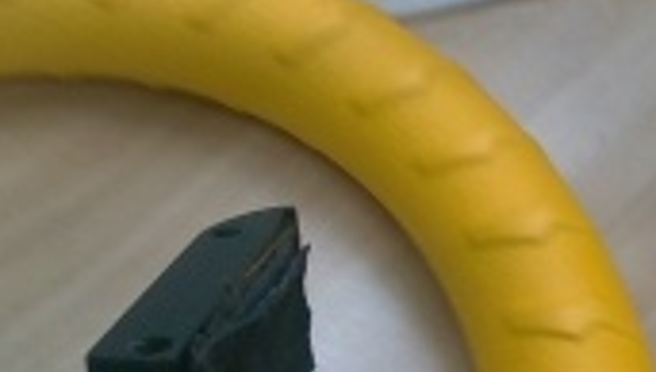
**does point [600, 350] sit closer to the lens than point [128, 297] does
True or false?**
True.

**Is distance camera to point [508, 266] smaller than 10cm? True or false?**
False.

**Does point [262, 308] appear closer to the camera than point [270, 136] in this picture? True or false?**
True.

